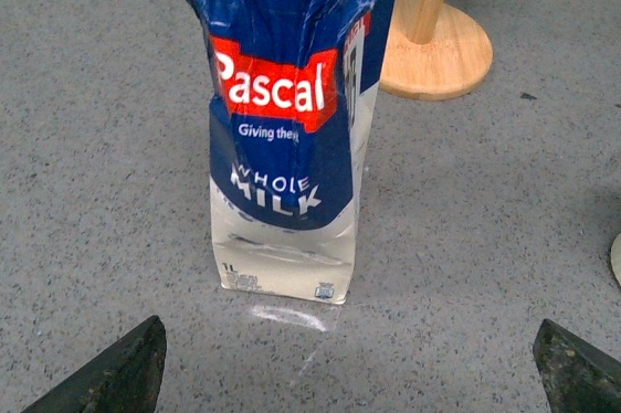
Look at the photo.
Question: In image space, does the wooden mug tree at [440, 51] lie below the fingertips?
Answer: No.

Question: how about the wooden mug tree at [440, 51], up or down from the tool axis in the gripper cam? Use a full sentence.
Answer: To point right at the wooden mug tree at [440, 51], the image-frame shift for the gripper is up.

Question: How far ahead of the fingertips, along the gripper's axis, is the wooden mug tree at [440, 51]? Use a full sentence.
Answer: Depth-wise, along the approach, the wooden mug tree at [440, 51] lies in front of the fingers by 0.331m.

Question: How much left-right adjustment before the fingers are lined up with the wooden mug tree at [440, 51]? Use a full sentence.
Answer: Lining my fingers up with the wooden mug tree at [440, 51] takes a sideways move of 0.105m to the right.

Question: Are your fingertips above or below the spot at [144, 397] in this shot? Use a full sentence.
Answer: The fingertips appear above the spot at [144, 397] in the shot.

